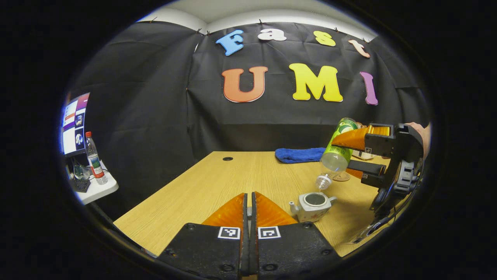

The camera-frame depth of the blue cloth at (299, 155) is 0.582m.
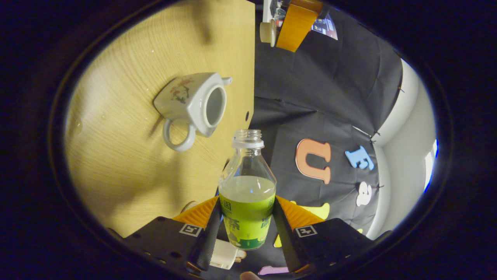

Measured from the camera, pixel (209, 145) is 0.359m away.
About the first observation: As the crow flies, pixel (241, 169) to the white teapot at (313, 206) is 0.368m.
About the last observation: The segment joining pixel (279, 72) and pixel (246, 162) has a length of 0.874m.
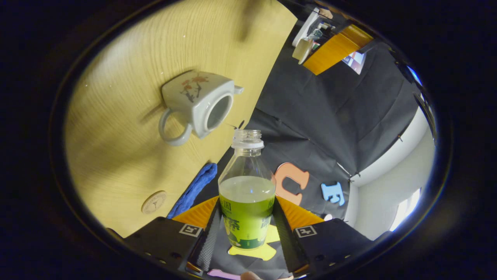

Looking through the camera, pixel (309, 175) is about 0.785m away.
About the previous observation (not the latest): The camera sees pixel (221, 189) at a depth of 0.110m.
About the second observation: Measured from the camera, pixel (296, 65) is 0.722m away.
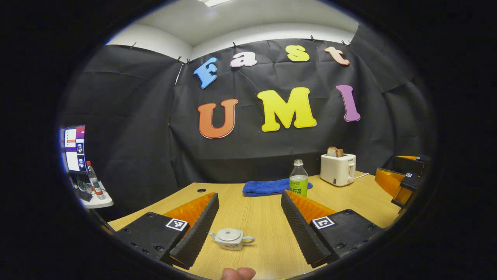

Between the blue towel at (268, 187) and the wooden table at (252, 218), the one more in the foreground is the wooden table.
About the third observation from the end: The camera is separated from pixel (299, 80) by 0.719m.
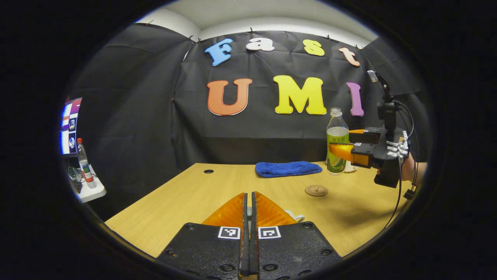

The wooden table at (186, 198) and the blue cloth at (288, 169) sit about 0.479m from each other.
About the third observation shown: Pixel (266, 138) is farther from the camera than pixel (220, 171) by 0.205m.
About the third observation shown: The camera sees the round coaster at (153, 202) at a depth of 0.226m.
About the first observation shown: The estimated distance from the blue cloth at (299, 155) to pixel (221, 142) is 0.510m.
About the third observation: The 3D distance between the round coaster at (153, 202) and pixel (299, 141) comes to 0.961m.
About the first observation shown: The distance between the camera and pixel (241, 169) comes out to 0.508m.
